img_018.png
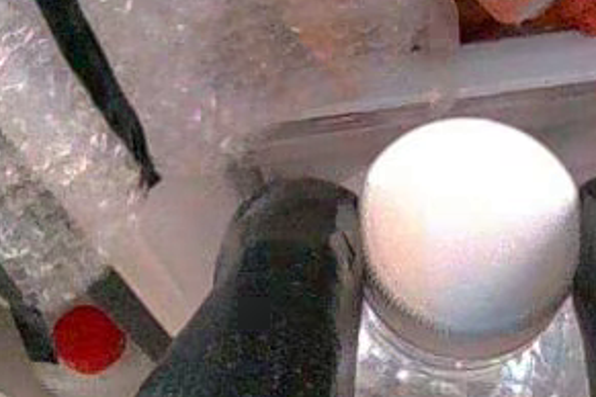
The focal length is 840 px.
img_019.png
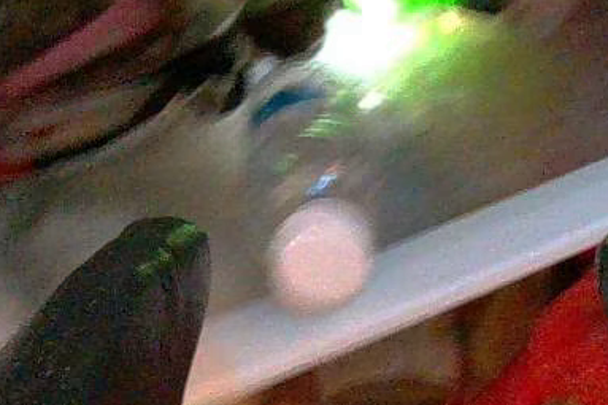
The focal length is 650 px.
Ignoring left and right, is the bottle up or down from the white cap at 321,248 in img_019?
up
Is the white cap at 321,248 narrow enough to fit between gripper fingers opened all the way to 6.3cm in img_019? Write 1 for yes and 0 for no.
1
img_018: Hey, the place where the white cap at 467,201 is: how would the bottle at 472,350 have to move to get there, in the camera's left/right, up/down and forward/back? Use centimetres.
left by 0.0cm / up by 1.7cm / forward by 0.1cm
